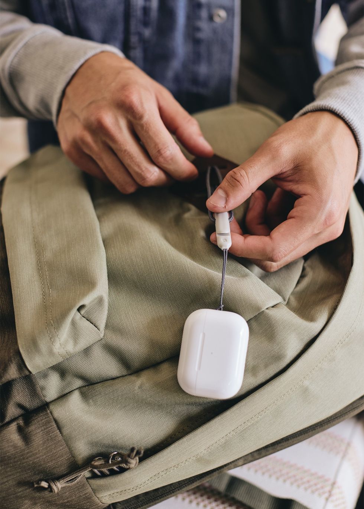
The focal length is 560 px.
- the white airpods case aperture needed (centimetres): 6
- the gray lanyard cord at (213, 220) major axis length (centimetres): 11
